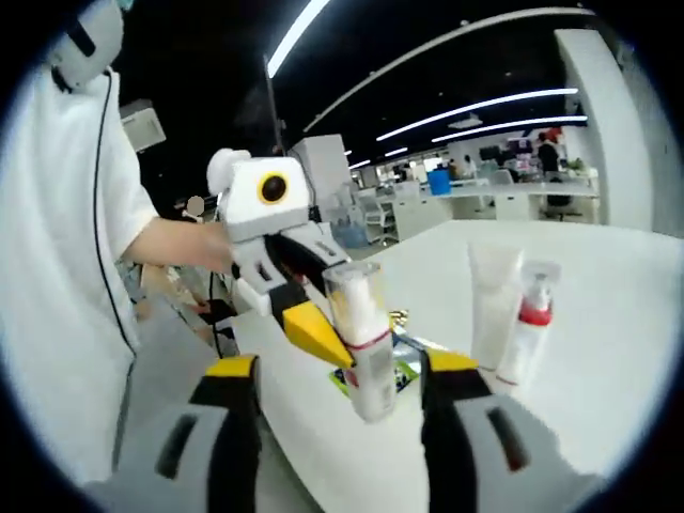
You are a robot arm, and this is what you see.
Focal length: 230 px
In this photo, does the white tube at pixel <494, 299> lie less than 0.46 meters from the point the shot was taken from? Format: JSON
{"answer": true}
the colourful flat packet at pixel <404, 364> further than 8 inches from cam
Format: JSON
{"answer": true}
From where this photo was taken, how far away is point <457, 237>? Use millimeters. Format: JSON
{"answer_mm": 829}
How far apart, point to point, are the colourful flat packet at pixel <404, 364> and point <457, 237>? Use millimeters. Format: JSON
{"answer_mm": 699}
